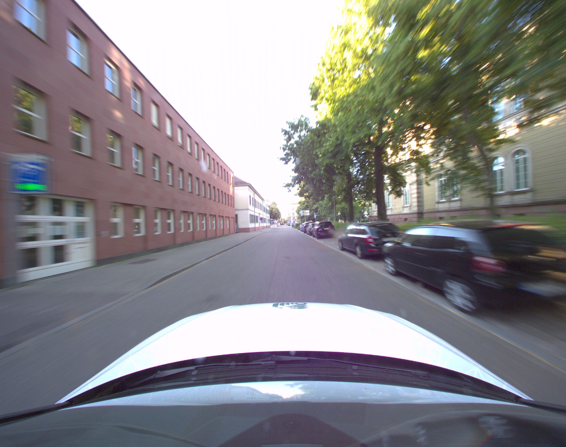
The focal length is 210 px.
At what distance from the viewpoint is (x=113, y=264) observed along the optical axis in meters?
8.45

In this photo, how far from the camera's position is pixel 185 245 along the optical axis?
50.2 feet

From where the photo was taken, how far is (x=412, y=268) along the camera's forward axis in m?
4.89

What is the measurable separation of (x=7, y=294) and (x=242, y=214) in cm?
3211

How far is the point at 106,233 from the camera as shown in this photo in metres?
8.45

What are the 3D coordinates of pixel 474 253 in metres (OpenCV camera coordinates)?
(2.93, 0.48, 3.30)

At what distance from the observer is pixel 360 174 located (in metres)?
21.2

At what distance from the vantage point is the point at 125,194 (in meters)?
9.59

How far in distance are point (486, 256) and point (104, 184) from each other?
11742 mm

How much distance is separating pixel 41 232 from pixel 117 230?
125 inches

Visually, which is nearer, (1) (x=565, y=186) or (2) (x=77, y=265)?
(2) (x=77, y=265)

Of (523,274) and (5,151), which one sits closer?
(523,274)

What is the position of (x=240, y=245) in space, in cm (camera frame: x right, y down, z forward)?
(-350, 176, 1602)

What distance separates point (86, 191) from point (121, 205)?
193 centimetres

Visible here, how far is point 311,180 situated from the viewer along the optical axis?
17271 mm

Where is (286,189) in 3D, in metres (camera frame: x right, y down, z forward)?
(-0.07, -2.90, 18.76)

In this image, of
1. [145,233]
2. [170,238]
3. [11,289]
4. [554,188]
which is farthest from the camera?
[554,188]

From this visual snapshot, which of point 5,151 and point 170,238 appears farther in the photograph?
point 170,238

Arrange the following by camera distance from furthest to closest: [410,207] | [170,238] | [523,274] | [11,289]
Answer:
[410,207], [170,238], [11,289], [523,274]

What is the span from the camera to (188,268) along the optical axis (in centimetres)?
787

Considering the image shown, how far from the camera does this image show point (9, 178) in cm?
546

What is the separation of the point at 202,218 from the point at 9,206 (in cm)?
1398

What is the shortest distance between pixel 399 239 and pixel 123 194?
11.1m
